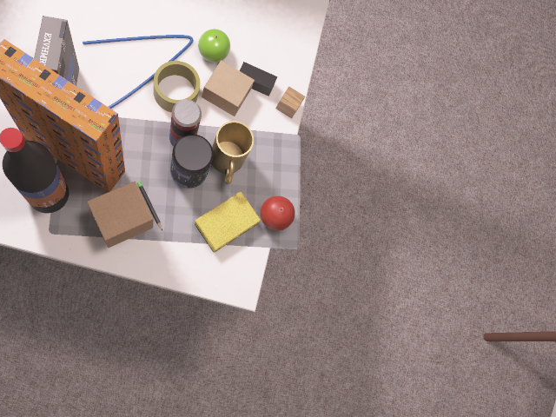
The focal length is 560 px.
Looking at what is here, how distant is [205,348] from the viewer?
173.7 cm

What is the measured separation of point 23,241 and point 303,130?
3.855ft

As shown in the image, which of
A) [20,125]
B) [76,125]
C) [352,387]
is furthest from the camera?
[352,387]

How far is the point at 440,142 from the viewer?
6.874 ft

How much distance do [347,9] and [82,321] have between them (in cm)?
147.1

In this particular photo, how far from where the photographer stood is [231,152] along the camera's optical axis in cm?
113.0

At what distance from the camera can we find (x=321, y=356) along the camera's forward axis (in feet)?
5.951

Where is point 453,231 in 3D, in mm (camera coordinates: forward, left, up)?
(2023, -623, -82)

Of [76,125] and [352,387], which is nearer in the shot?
[76,125]

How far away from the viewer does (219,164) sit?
1083mm

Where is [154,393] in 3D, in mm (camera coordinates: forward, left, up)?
(1672, 374, -560)

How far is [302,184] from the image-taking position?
193.6 cm

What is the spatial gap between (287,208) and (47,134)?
1.469ft

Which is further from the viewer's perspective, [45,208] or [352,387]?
[352,387]

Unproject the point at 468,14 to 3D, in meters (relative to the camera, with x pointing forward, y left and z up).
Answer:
(2.259, -0.753, 0.768)

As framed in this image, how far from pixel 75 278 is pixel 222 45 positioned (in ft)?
3.093

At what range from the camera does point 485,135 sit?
7.036 feet

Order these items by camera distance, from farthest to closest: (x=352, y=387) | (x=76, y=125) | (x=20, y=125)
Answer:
(x=352, y=387), (x=20, y=125), (x=76, y=125)

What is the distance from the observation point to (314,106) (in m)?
2.015

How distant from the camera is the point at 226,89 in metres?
1.109

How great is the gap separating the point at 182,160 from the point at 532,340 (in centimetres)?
127.5

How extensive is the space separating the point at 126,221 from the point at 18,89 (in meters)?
0.292
